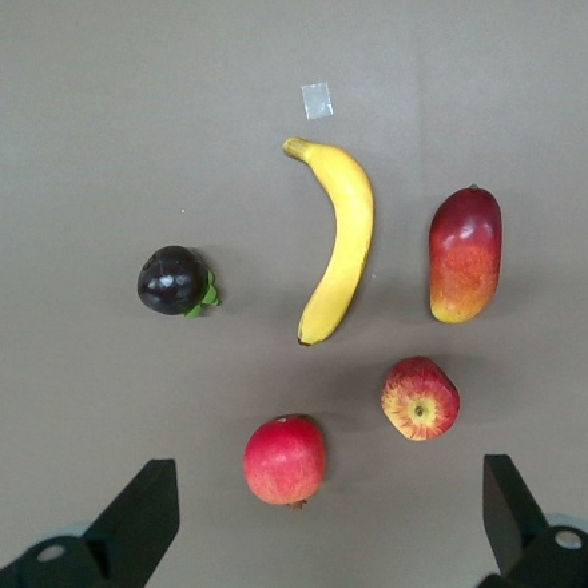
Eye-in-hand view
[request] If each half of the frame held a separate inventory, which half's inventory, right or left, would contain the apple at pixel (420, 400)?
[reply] right
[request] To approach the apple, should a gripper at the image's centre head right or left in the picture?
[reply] right
